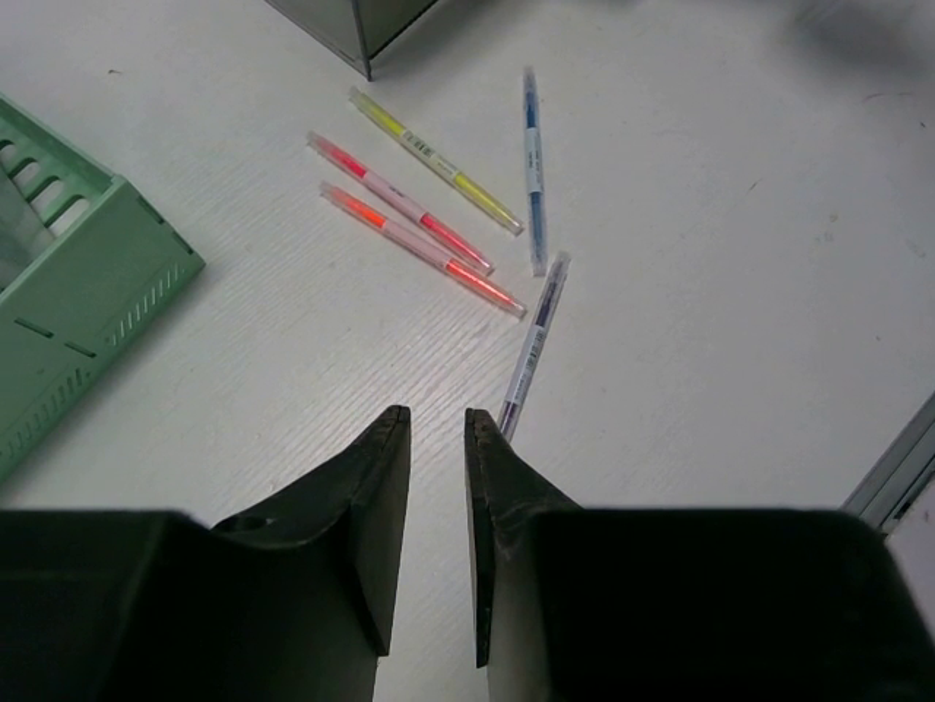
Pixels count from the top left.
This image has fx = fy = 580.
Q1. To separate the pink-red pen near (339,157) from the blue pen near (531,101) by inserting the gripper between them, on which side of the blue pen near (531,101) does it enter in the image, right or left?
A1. left

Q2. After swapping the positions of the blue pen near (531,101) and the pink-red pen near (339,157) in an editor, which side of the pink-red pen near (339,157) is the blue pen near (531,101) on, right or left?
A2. left

